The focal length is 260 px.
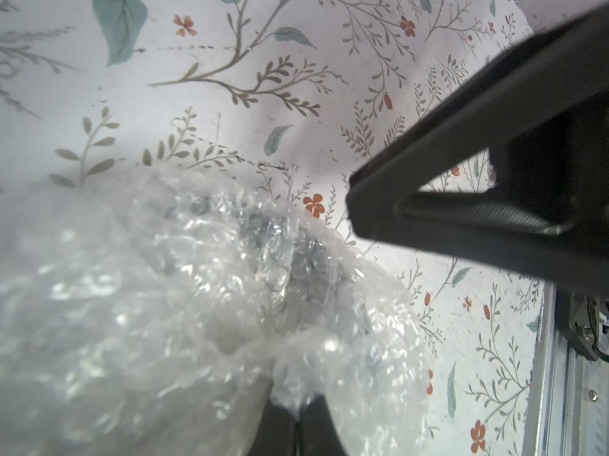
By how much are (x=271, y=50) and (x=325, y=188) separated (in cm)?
7.6

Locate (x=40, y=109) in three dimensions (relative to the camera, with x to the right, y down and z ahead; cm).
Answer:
(-9.2, -3.9, 8.9)

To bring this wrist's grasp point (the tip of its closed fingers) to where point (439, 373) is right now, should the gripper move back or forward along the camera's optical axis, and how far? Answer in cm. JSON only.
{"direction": "forward", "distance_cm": 7.6}

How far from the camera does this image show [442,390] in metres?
0.171

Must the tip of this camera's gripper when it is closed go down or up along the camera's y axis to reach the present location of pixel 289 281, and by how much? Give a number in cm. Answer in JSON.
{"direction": "up", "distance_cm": 2.6}

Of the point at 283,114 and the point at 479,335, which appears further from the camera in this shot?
the point at 479,335

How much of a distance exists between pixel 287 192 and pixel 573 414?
13.22 inches

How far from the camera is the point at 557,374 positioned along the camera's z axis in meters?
0.238

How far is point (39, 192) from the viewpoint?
0.283ft

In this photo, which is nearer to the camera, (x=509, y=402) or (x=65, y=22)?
(x=65, y=22)

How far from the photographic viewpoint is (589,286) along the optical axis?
2.52 inches

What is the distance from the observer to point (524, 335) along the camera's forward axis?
22.5 cm

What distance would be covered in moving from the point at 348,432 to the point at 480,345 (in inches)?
5.83

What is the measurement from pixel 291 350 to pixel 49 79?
125 millimetres

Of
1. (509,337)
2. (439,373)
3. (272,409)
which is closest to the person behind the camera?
(272,409)

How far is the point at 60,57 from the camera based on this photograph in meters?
0.093

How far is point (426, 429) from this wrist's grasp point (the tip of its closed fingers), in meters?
0.120

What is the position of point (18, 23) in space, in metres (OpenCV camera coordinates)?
(-0.101, -0.068, 0.089)

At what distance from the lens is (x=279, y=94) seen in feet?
0.452

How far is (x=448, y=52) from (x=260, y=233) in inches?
10.04

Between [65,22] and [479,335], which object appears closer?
[65,22]

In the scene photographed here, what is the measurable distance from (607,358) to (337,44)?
386 millimetres

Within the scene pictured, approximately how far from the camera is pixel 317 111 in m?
0.152

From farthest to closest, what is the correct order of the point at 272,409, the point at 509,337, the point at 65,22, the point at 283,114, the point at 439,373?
the point at 509,337, the point at 439,373, the point at 283,114, the point at 65,22, the point at 272,409

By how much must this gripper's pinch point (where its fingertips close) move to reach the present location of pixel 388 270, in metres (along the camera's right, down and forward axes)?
(0.053, -0.024, 0.068)

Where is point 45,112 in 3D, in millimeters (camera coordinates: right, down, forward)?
(-91, -38, 89)

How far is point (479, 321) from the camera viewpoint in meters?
0.199
